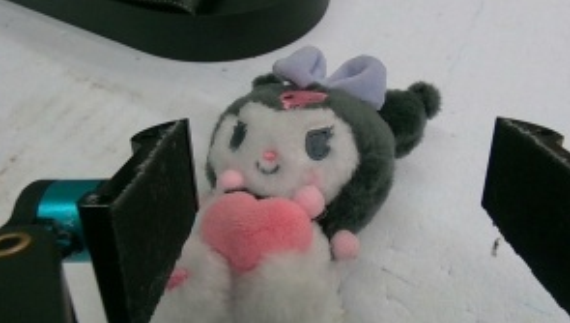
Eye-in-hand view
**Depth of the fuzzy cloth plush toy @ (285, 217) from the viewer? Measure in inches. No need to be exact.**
About 5 inches from the camera.

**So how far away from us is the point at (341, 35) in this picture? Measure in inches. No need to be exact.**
It's roughly 10 inches from the lens.

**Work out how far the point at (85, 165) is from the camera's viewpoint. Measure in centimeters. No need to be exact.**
Looks like 19 centimeters.

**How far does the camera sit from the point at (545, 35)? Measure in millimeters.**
Roughly 258 millimeters from the viewpoint.

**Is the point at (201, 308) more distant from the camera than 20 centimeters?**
No.

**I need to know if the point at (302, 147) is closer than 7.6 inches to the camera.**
Yes.

